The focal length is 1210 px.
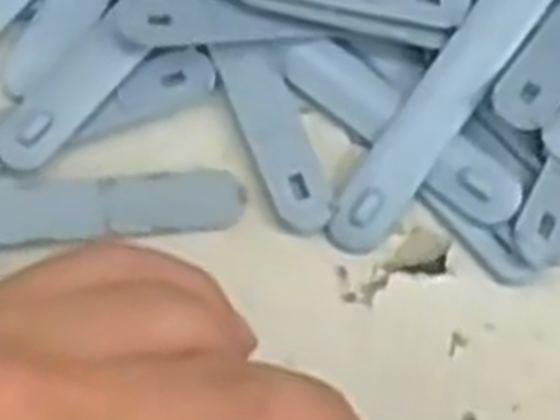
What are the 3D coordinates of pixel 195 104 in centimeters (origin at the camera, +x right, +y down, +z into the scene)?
(-2.1, -2.7, 31.1)

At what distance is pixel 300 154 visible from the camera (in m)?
0.31

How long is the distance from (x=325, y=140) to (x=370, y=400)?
6.7 centimetres

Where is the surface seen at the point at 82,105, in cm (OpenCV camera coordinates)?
(-4.9, -2.6, 30.1)

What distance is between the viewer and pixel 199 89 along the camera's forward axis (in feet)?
1.02

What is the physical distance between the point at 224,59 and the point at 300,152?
3.1 centimetres

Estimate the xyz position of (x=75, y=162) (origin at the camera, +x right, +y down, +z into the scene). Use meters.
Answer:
(-0.051, -0.012, 0.300)

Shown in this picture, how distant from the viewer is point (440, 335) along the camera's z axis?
311 millimetres

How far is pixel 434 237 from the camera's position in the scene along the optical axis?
1.038ft

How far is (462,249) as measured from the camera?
12.46 inches

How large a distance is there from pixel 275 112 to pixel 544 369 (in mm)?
90

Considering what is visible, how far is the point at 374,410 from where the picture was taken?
0.994 feet

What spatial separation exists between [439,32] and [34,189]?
0.11 meters

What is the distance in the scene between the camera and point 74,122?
0.30 m

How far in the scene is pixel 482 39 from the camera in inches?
12.49

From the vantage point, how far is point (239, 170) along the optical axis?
310 millimetres

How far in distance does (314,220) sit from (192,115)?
0.04 meters
